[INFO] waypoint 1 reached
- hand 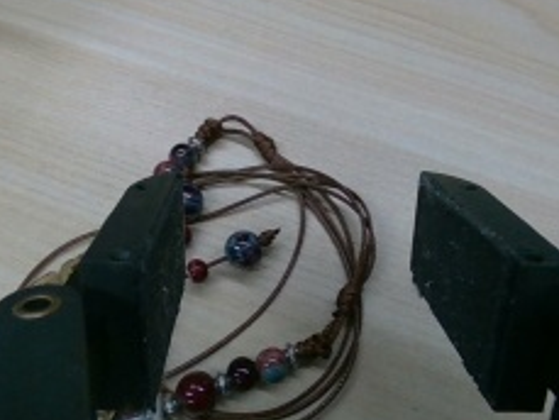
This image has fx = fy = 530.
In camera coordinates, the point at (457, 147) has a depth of 16 cm.
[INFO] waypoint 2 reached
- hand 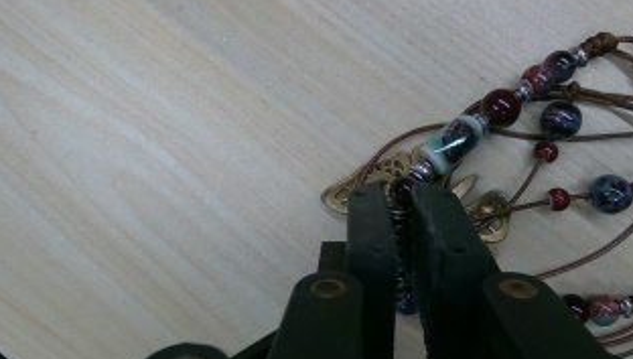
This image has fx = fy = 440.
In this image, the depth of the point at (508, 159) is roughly 12 cm.
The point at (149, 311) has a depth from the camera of 13 cm.
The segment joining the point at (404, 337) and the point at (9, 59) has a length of 14 cm.
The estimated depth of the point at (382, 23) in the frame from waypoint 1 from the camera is 17 cm.
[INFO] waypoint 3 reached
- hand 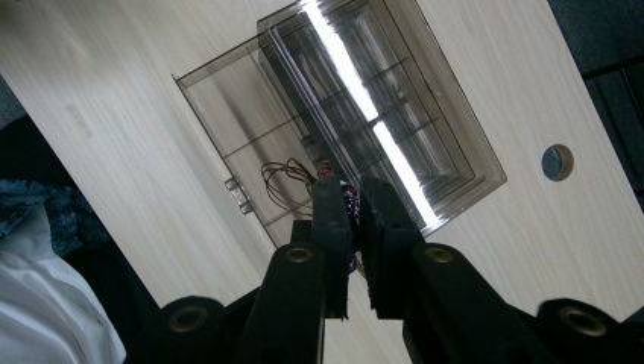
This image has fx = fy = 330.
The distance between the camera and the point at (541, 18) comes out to 42 cm.
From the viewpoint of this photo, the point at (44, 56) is 34 cm away.
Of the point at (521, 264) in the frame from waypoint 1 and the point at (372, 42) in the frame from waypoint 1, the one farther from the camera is the point at (372, 42) in the frame from waypoint 1.
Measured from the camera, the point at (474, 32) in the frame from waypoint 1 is 17 cm away.
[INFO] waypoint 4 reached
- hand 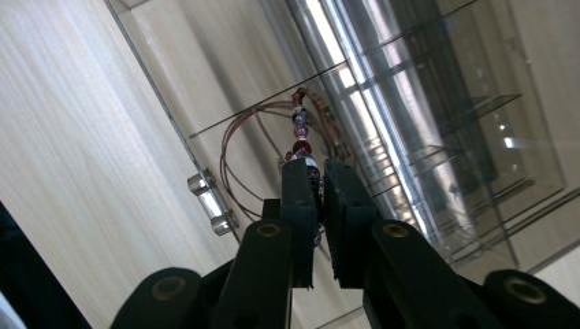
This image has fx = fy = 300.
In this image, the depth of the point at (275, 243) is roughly 7 cm.
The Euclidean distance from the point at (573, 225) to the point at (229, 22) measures 36 cm.
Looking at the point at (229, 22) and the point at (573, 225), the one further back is the point at (573, 225).
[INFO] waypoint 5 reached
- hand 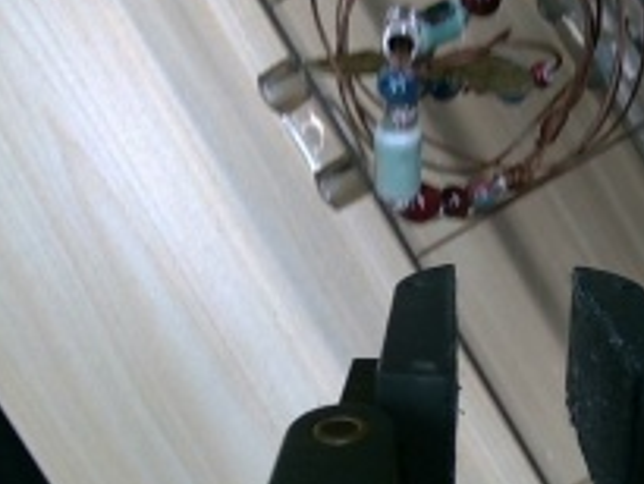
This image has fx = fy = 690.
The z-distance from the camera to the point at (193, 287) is 25 cm.
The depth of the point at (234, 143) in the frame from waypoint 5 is 25 cm.
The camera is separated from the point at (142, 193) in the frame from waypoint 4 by 23 cm.
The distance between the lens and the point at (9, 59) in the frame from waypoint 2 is 14 cm.
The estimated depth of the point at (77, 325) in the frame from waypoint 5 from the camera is 25 cm.
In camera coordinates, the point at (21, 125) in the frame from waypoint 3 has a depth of 41 cm.
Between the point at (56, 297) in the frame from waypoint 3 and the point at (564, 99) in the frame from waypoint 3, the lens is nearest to the point at (56, 297) in the frame from waypoint 3.
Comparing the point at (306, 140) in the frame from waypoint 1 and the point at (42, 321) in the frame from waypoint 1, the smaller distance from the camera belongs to the point at (42, 321) in the frame from waypoint 1.
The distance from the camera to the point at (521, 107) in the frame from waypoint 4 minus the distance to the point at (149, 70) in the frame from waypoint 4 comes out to 4 cm.
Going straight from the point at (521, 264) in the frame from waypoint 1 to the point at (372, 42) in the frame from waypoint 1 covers 12 cm.
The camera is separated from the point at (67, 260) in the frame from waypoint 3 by 39 cm.
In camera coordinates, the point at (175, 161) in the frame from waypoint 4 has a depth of 23 cm.
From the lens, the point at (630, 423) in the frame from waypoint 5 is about 7 cm away.
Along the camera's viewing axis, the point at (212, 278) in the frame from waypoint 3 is 37 cm out.
